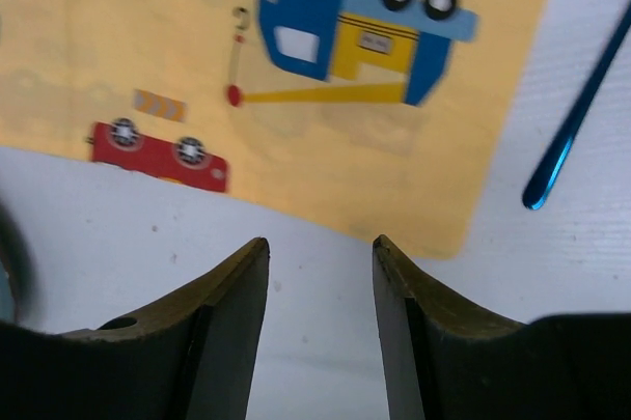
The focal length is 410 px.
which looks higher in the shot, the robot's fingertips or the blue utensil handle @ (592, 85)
the blue utensil handle @ (592, 85)
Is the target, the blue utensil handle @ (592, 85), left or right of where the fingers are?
right
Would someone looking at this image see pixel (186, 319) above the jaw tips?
no
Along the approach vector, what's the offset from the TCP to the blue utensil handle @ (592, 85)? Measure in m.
roughly 0.080 m
